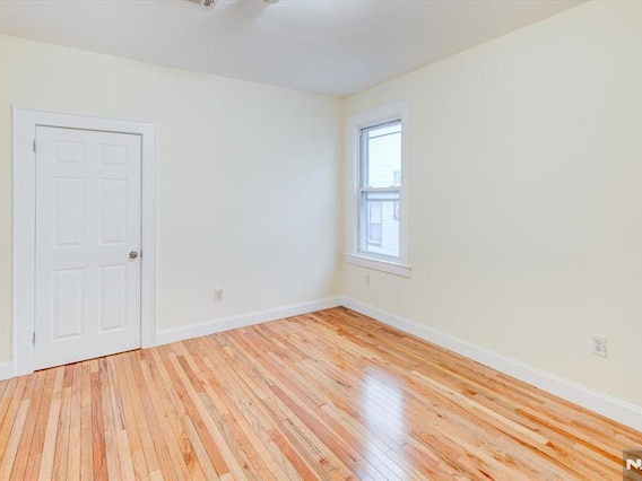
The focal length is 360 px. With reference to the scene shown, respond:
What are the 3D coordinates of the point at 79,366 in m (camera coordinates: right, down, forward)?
(-1.97, 1.03, 3.05)

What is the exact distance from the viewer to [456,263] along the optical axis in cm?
318

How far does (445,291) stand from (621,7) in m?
2.29

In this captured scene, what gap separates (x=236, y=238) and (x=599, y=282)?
123 inches

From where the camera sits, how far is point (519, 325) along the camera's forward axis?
271 centimetres

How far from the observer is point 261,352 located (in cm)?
326

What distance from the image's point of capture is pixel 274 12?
7.99 feet

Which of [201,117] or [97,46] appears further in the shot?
[201,117]

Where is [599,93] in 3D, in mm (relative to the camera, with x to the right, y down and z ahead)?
(1739, -920, 2207)

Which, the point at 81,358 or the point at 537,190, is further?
the point at 81,358

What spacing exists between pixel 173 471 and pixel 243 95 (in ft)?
10.9

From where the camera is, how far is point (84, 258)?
3.12 metres

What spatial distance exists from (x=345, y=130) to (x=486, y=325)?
281cm

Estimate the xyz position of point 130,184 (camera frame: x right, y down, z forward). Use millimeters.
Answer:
(-1677, -495, 3275)

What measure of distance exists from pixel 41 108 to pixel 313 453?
10.4 feet

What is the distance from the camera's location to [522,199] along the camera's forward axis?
2.65 metres

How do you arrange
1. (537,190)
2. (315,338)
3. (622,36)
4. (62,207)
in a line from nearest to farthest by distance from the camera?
(622,36) → (537,190) → (62,207) → (315,338)

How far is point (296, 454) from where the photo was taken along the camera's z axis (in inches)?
76.4

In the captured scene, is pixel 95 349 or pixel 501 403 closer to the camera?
pixel 501 403

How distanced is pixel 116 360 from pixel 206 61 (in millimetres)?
2712

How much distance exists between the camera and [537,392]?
2.51 m

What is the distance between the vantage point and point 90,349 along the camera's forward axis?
318 centimetres

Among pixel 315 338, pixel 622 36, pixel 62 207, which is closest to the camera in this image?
pixel 622 36
